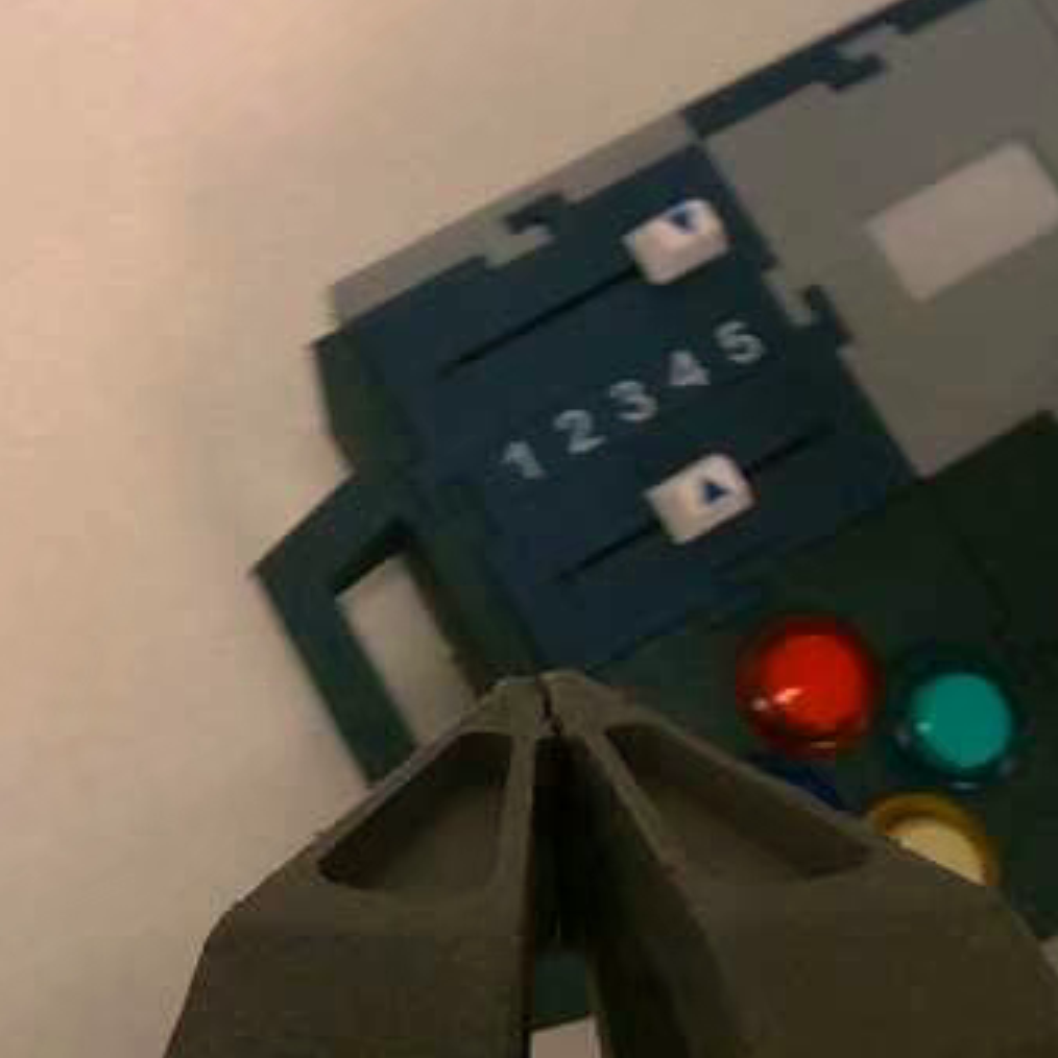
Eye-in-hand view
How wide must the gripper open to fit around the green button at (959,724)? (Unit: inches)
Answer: Approx. 1.0 inches.
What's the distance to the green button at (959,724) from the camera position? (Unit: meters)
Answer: Approx. 0.306 meters.
